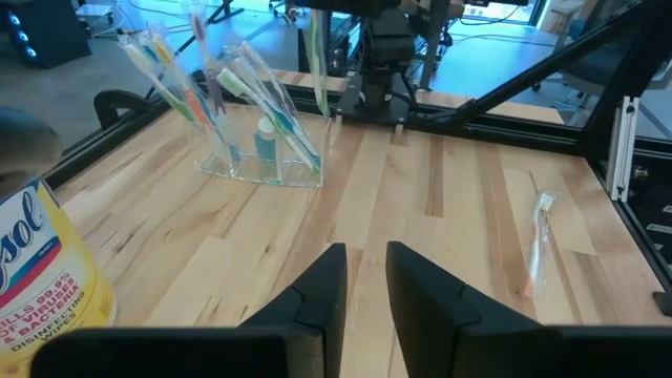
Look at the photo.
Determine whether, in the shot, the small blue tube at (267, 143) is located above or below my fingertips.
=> above
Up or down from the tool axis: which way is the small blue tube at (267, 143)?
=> down
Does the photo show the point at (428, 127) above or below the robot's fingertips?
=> above
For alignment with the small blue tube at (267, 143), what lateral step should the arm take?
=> 0.102m to the left
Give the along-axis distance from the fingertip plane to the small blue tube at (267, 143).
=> 0.333m
